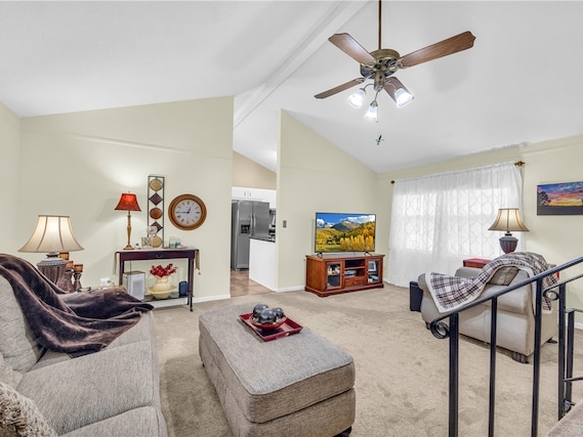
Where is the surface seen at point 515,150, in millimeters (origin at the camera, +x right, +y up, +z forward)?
(2953, 891, 3812)

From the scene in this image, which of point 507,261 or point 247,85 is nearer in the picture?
point 507,261

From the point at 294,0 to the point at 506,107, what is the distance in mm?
2558

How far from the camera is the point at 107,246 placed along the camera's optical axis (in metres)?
3.37

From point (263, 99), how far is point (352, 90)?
54.9 inches

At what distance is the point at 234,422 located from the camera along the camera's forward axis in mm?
1417

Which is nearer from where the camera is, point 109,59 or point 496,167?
point 109,59

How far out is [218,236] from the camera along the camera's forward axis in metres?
4.07

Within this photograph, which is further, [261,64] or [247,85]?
[247,85]

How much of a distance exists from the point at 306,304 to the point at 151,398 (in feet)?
9.42

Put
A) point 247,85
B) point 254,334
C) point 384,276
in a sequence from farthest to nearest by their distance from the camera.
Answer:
point 384,276 → point 247,85 → point 254,334

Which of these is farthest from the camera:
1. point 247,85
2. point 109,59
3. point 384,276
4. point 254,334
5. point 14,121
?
point 384,276

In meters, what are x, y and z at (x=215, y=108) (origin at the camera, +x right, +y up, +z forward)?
(-1.09, 1.57, 4.03)

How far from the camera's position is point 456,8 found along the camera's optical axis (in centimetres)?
224

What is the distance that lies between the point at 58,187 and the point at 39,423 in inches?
130

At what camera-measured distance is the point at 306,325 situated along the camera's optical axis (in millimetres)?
3095

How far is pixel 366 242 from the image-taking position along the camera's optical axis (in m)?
5.02

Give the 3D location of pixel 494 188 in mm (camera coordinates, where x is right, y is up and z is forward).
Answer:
(2789, 409, 3975)

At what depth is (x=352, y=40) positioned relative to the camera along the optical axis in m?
1.79

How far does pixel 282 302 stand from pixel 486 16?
3644 millimetres

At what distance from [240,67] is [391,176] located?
11.6 ft

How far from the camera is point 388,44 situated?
276 cm

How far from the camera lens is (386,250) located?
18.3 feet
